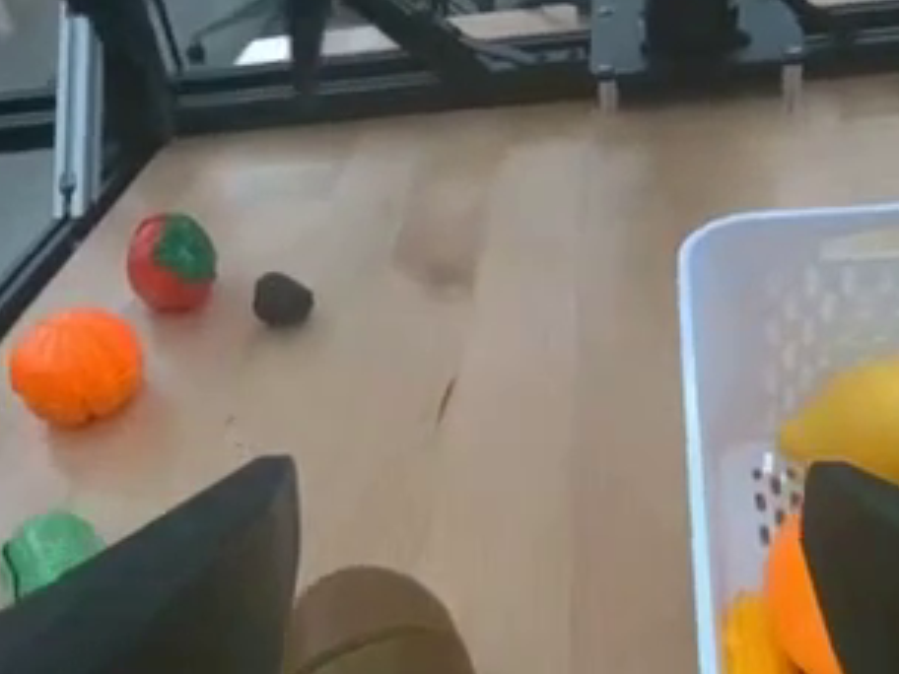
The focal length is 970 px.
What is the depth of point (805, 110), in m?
0.536
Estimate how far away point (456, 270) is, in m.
0.454
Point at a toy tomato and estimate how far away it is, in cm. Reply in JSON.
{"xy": [172, 255], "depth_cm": 43.9}
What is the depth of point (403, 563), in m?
0.315
